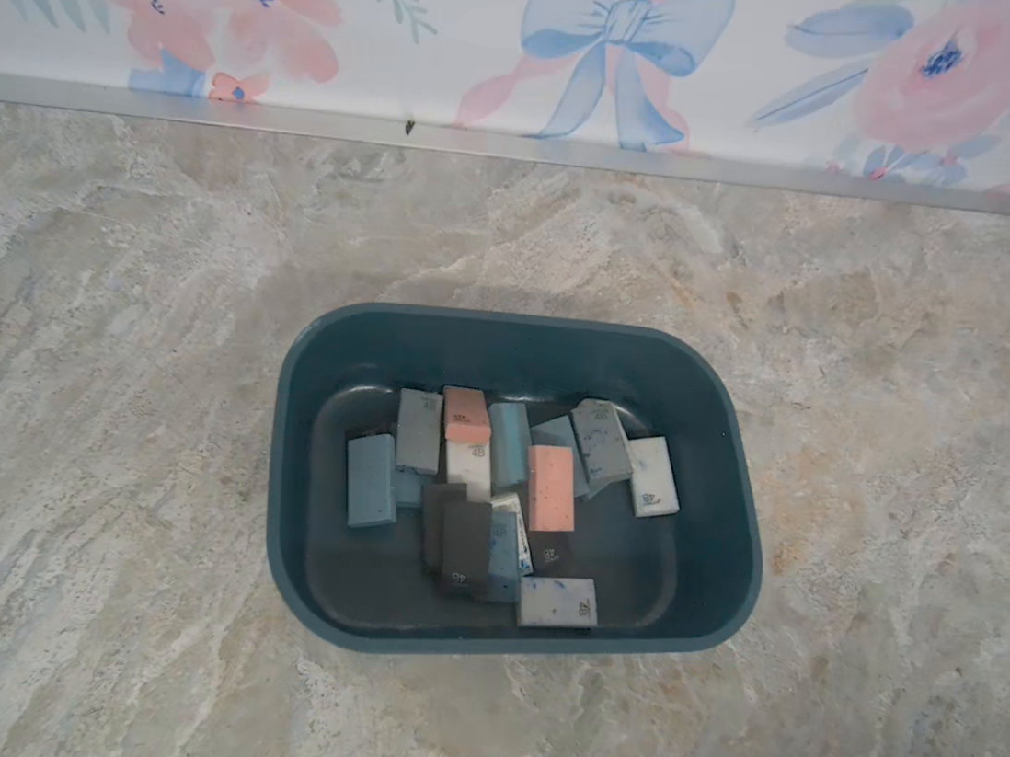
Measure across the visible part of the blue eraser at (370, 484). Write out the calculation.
Actual size ≈ 4.5 cm
Edge pixels: (370, 436), (371, 525)
Apparent size = √((371 - 370)² + (525 - 436)²) = 89 px
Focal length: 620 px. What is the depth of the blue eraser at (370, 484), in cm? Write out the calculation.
Depth = focal length × actual size / apparent size = 620 × 4.5 / 89 = 31.3 cm
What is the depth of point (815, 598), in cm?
38.7
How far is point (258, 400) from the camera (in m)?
0.359
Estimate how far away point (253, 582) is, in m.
0.326
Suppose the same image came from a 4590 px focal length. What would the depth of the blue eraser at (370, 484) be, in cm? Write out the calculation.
Depth = focal length × actual size / apparent size = 4590 × 4.5 / 89 = 232.1 cm
